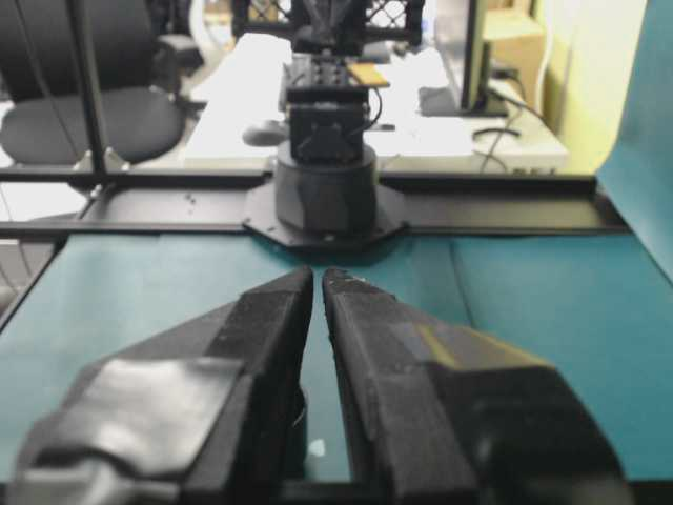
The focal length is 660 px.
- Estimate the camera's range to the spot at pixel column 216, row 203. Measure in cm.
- 89.4 cm.
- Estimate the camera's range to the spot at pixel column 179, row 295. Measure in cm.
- 69.4 cm.
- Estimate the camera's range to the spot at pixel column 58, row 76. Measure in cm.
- 182.2 cm.
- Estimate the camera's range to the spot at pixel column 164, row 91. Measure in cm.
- 197.1 cm.
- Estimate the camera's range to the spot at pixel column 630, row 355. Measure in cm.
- 61.6 cm.
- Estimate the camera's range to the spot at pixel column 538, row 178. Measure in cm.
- 95.7 cm.
